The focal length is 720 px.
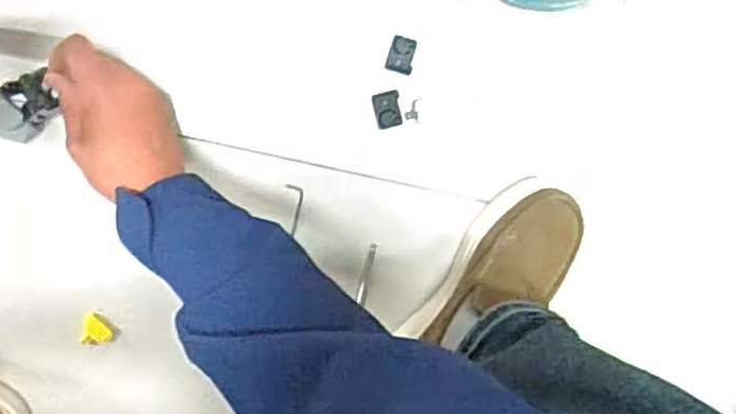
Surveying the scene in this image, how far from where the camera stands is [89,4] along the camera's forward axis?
2.228 feet

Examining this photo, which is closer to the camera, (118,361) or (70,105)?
(70,105)

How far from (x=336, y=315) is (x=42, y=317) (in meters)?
0.401

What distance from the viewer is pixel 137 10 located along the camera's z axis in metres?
0.698

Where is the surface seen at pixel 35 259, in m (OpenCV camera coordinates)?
(-0.330, 0.052, 0.683)

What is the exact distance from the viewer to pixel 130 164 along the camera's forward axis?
509 millimetres

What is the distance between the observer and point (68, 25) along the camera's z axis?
2.232ft

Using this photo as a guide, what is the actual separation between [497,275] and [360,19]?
0.285 meters

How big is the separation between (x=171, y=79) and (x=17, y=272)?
0.821 ft

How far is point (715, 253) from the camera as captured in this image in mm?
868

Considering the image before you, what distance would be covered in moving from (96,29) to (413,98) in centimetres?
32.4

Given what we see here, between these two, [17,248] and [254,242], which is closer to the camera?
[254,242]

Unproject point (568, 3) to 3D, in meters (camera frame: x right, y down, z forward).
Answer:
(0.180, -0.185, 0.672)

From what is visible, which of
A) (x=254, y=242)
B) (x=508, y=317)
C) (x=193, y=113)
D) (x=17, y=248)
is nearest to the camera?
(x=254, y=242)

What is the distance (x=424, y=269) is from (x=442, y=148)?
12.8cm

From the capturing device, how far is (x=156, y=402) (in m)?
0.725

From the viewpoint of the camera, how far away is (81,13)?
0.680 metres

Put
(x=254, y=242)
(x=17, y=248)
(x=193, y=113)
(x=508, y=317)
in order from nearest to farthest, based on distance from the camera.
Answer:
(x=254, y=242), (x=508, y=317), (x=17, y=248), (x=193, y=113)

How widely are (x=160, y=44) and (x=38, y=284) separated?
0.272 m

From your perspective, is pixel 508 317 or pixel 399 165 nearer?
pixel 508 317

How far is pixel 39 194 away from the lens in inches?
26.81

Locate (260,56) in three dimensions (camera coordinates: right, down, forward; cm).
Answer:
(-11.3, -15.7, 74.0)

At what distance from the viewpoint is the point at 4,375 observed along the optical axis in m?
0.687
